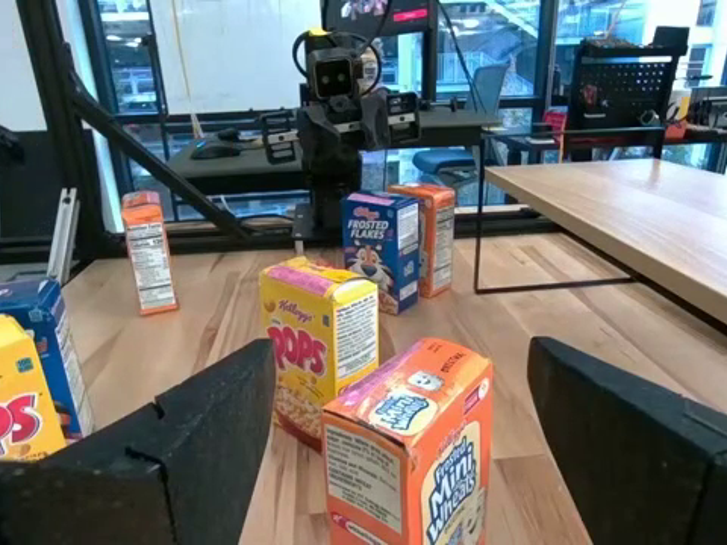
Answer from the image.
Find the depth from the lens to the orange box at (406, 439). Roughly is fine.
It's 0.17 m away.

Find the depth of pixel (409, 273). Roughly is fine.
It's 0.54 m away.

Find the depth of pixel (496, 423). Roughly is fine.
It's 0.37 m away.

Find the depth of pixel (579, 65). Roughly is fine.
It's 2.13 m away.

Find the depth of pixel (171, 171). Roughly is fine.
It's 0.71 m away.

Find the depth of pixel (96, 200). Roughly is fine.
It's 0.71 m away.

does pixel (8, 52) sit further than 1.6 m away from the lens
Yes.

